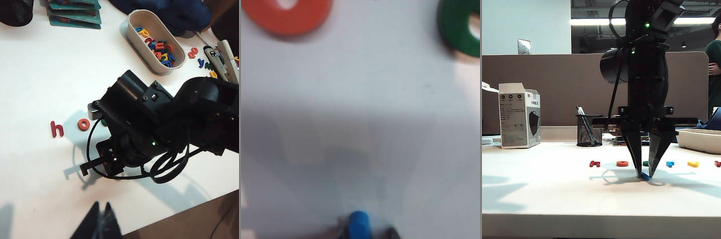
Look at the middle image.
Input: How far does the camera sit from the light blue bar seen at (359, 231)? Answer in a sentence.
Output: The depth is 8cm.
